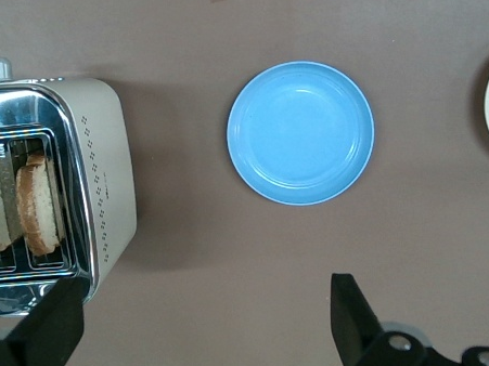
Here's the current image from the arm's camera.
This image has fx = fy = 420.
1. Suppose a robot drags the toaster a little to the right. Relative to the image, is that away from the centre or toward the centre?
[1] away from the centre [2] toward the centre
[2]
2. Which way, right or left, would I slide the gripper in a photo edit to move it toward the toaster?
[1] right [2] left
[2]
